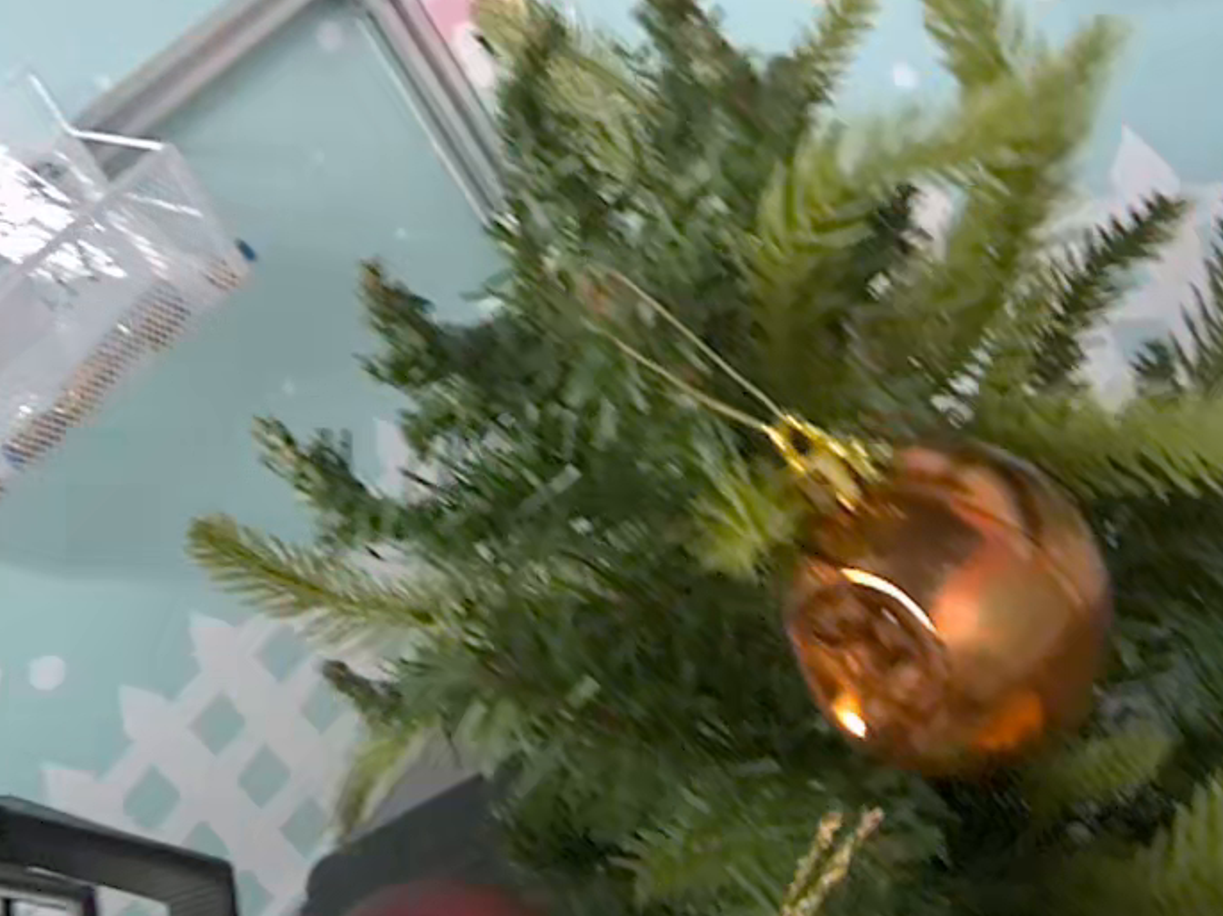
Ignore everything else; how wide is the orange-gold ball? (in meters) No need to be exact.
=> I'd put it at 0.05m.
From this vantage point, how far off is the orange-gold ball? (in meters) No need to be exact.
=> 0.17m or so.
